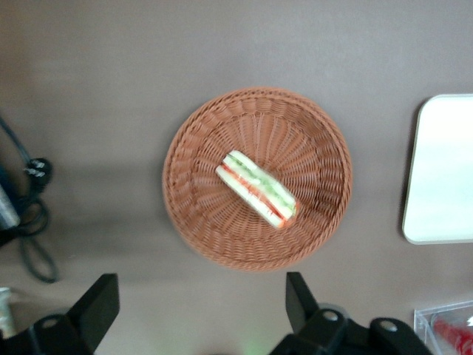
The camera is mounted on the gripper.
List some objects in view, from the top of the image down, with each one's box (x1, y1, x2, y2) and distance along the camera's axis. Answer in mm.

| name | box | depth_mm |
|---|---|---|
| brown wicker basket | [163, 87, 352, 271] | 466 |
| white tray | [403, 94, 473, 244] | 531 |
| black power cable | [0, 116, 58, 283] | 485 |
| clear plastic box | [414, 301, 473, 355] | 590 |

